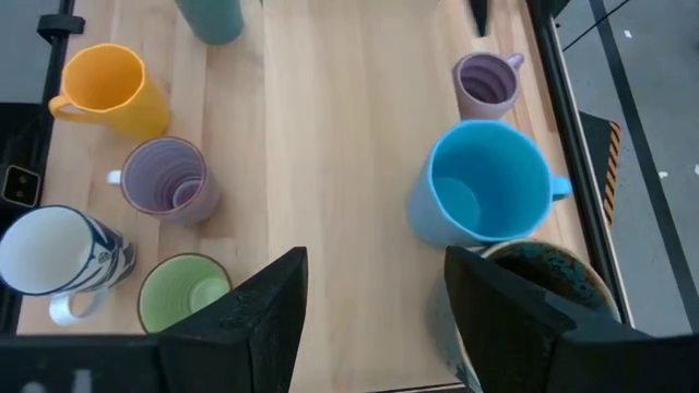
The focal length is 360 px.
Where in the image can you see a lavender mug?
(488, 81)

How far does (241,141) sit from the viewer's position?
0.488m

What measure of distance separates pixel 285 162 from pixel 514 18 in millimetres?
504

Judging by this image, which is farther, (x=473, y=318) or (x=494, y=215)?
(x=494, y=215)

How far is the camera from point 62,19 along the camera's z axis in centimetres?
50.5

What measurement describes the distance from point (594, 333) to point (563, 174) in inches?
21.29

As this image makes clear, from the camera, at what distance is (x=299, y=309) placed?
0.303ft

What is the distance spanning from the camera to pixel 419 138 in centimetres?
34.8

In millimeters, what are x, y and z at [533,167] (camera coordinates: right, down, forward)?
(135, -23, 256)

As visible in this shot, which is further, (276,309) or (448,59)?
(448,59)

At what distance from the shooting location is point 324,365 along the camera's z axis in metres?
0.287

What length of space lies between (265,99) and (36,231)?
9.66 inches

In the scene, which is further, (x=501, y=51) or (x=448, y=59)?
(x=501, y=51)

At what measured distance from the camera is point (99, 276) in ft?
1.167

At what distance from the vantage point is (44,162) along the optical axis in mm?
457

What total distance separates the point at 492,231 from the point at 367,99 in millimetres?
172

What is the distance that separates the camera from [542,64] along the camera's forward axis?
22.38 inches

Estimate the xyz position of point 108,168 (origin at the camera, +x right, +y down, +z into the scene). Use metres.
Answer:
(-0.311, -0.041, 0.462)
